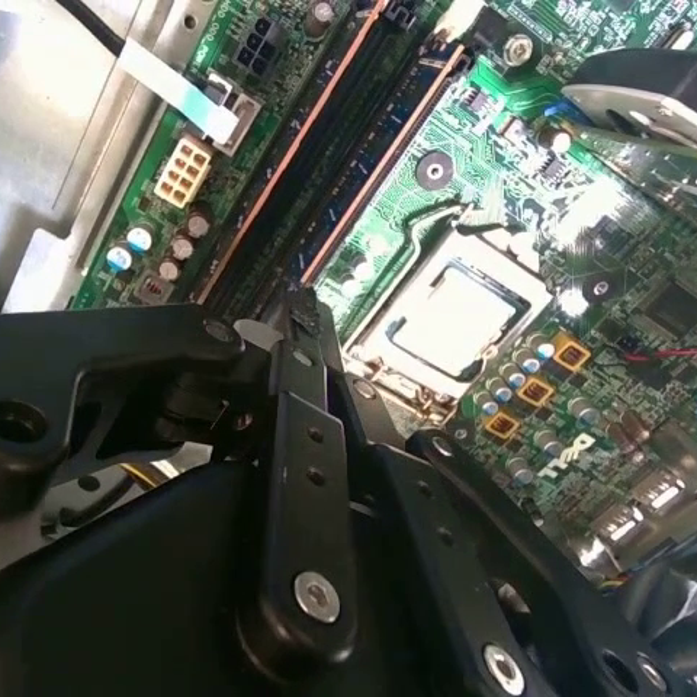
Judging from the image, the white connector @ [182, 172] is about 2.0 centimeters long.
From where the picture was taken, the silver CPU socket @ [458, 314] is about 20.0 centimeters away.
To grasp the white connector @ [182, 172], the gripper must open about 1.1 centimeters.
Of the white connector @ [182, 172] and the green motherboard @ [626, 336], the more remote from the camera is the green motherboard.
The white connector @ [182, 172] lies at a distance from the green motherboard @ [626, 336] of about 16.7 centimeters.
